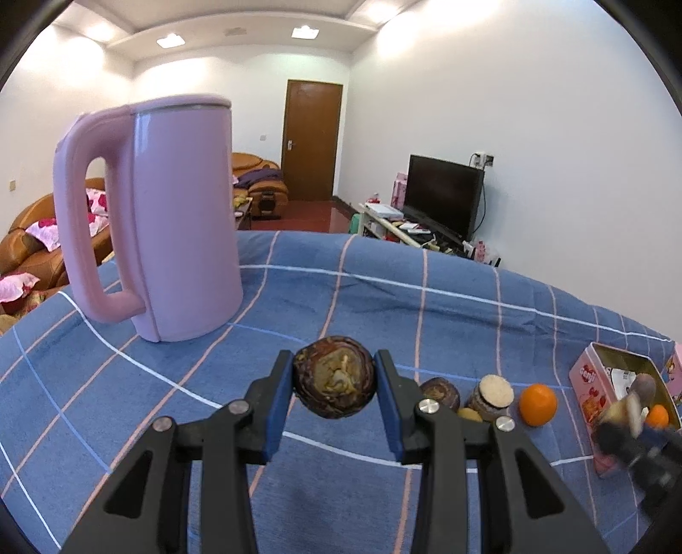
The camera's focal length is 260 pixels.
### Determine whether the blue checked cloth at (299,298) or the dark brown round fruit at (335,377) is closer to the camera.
dark brown round fruit

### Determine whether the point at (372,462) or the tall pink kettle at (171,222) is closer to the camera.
point at (372,462)

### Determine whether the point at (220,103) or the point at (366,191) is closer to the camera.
point at (220,103)

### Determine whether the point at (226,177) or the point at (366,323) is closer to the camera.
point at (226,177)

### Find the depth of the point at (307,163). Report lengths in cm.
382.9

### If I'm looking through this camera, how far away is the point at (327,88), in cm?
324.1

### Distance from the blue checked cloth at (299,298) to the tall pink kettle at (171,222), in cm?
15.5

